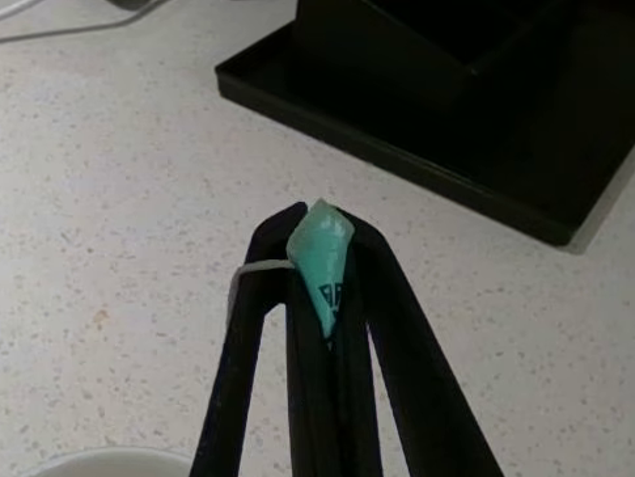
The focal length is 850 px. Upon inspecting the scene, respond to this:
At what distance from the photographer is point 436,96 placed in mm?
502

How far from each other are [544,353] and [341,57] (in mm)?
215

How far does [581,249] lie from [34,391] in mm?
301

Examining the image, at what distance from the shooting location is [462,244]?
474mm

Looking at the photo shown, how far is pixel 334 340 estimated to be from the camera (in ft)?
0.335

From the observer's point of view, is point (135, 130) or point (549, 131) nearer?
point (135, 130)

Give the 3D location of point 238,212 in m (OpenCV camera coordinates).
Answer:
(-0.043, -0.014, 0.466)

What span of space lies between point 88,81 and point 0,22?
0.336ft

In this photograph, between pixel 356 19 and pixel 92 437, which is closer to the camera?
pixel 92 437

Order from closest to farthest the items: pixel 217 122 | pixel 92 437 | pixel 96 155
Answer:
pixel 92 437 < pixel 96 155 < pixel 217 122

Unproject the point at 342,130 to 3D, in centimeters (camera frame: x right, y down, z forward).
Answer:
(1.4, -6.4, 51.5)

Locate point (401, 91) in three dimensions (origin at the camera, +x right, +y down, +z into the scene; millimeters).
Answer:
(48, -86, 513)

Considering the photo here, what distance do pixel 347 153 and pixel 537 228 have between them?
0.119m

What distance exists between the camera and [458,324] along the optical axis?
42.5cm

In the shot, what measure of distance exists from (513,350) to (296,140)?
0.189 meters

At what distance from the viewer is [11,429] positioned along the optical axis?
340 mm

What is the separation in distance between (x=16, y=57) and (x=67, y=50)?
0.034 meters

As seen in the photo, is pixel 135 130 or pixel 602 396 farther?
pixel 135 130

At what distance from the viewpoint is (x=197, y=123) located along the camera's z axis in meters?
0.526

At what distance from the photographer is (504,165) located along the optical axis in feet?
1.705

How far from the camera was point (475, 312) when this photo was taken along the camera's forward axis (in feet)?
1.422

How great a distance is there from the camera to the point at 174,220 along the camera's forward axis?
1.488ft

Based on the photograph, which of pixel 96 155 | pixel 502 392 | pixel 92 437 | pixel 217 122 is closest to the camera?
pixel 92 437
